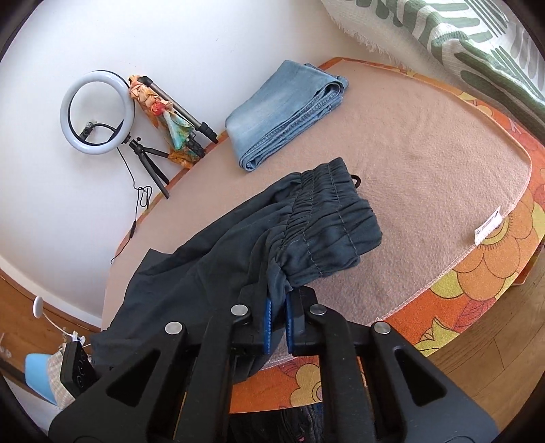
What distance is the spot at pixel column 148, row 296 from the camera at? Somewhere near 12.9 inches.
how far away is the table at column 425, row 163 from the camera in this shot 7.2 inches, roughly.
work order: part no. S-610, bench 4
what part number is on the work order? S-610
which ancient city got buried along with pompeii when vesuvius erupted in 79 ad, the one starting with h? herculaneum
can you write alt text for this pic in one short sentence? a black gripper reaches over a crumpled dark garment on a table with a colorful patterned border.
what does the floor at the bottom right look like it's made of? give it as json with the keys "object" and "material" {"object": "floor", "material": "wood or wood-look planks"}
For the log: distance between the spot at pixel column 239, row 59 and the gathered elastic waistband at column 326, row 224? Straight line: 22.9 inches.
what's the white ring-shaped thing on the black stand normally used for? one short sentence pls it's a ring light, normally used to give even lighting for photos or video.
